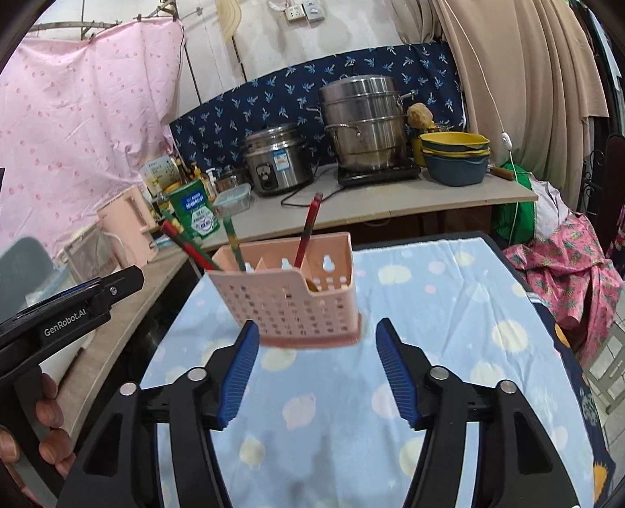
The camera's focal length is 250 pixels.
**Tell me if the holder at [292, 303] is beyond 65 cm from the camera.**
No.

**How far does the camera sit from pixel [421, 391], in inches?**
Looks like 2.6 in.

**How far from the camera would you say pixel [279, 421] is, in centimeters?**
25.0 cm.

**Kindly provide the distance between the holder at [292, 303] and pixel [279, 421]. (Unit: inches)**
approx 6.0 in

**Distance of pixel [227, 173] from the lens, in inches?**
The camera is 43.4 in from pixel [227, 173].

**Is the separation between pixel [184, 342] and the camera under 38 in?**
Yes.

